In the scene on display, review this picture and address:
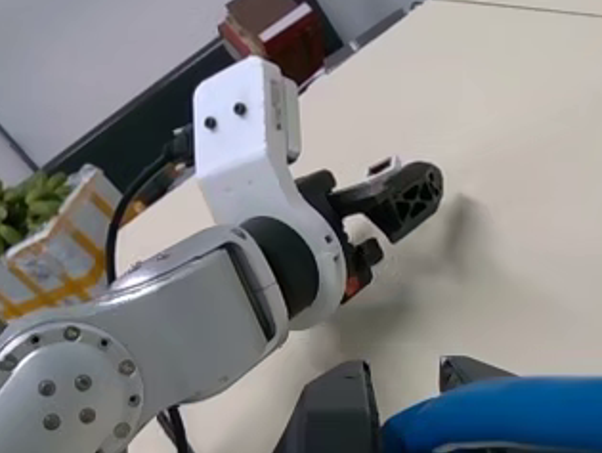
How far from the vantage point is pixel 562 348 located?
28.2cm

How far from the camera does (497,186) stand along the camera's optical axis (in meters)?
0.399

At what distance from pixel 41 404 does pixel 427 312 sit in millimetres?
177

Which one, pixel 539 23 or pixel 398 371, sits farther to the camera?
pixel 539 23

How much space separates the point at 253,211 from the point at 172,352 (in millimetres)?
77

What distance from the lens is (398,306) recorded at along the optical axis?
1.201 ft

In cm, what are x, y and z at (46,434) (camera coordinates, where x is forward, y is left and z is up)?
(25.2, 8.6, -7.1)

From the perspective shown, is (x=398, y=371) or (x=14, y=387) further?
(x=398, y=371)

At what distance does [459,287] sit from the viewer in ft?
1.151

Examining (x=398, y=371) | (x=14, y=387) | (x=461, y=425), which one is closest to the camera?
(x=461, y=425)

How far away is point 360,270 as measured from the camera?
1.158 ft

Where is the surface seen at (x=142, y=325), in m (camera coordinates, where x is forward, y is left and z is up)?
(0.271, 0.057, -0.036)

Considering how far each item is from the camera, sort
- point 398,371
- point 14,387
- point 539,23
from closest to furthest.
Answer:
point 14,387
point 398,371
point 539,23

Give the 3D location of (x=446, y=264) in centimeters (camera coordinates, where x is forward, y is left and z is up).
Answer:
(37.1, -7.1, -2.0)

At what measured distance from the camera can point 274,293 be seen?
11.85 inches

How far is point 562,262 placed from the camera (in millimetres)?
322

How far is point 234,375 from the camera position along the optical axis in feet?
0.955

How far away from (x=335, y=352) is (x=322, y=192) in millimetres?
78

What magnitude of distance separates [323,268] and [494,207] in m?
0.109

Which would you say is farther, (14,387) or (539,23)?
(539,23)

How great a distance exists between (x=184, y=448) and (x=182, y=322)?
0.377 ft

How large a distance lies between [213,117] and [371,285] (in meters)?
0.123

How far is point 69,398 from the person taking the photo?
253 mm
